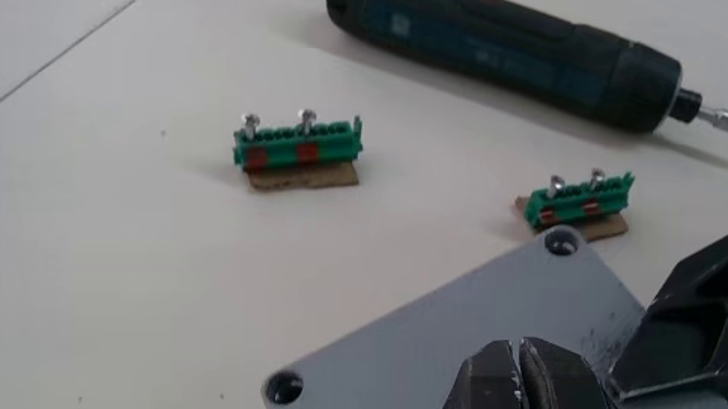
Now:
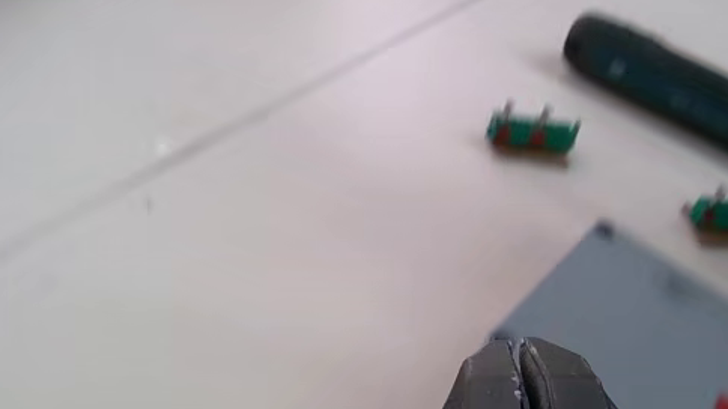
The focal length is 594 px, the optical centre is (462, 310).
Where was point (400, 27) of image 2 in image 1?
[93, 15]
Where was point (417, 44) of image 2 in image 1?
[120, 36]
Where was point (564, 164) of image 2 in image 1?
[351, 177]
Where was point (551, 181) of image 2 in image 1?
[336, 203]
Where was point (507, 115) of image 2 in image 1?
[254, 131]
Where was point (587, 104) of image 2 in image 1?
[372, 79]
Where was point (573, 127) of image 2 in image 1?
[353, 127]
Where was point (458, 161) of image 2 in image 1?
[195, 211]
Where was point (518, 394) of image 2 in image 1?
on the gripper
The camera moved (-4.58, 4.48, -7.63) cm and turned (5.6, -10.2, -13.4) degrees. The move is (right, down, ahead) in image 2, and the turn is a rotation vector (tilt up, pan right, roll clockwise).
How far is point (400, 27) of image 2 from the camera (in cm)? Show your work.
Same point in image 1: (93, 15)
Lens distortion: too large to triangulate
Depth ≈ 37.8 cm
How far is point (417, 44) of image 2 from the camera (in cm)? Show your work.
Same point in image 1: (120, 36)
Lens distortion: small
With the camera's turn undone = (120, 36) rotated by (-5.6, 10.2, 13.4) degrees = (315, 68)
Disparity in x = 315 - 417 = -102 px
Pixels from centre = 315 - 462 = -147 px
Depth = (focal length · move right - pixels from centre · move ahead) / disparity = (594 · (-4.58) - (-147) · (-7.63)) / (-102) = (-2720.52 - 1121.61) / (-102) = -3842.13 / (-102) = 37.7 cm
